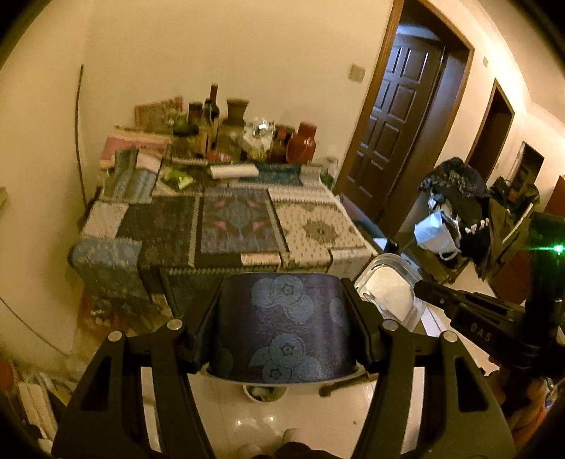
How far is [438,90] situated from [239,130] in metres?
1.58

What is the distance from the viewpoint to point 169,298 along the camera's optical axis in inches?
17.09

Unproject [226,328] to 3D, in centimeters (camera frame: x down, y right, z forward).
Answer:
(4.1, -2.3, 8.1)

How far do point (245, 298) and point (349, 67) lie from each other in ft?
3.76

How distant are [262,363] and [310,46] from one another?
1086 mm

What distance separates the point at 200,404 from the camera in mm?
638

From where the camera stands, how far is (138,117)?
0.70 metres

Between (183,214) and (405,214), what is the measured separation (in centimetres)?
175.7

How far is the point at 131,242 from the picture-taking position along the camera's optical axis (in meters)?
0.39

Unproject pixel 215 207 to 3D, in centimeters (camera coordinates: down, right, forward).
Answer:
(-5.4, -17.0, 54.1)

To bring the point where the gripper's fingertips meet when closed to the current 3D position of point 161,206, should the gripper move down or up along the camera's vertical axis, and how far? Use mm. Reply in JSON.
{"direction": "up", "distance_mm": 90}

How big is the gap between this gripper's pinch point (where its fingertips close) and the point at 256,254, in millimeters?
326

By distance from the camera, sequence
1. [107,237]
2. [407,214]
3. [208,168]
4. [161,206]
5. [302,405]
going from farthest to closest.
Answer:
[407,214] → [302,405] → [208,168] → [161,206] → [107,237]

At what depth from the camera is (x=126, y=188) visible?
0.49 m

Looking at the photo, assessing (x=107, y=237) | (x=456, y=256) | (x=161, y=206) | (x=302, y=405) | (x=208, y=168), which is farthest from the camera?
(x=456, y=256)

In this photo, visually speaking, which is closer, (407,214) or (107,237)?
(107,237)

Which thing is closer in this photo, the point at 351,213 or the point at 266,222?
the point at 266,222

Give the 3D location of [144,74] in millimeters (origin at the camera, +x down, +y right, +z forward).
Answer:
(-651, -582, 608)

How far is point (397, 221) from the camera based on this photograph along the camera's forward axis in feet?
5.76

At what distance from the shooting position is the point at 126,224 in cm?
41.6

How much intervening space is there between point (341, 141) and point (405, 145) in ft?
2.80

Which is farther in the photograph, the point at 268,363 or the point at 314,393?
the point at 314,393

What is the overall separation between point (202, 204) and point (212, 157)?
0.661 ft

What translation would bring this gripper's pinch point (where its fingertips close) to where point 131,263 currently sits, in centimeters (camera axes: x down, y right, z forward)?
(3.5, -29.6, 22.0)

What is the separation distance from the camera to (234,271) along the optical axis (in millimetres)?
423

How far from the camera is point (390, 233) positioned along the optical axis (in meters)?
1.84

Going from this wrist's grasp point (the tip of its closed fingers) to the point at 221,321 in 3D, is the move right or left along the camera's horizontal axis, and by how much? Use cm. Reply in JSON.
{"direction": "left", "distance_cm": 2.6}
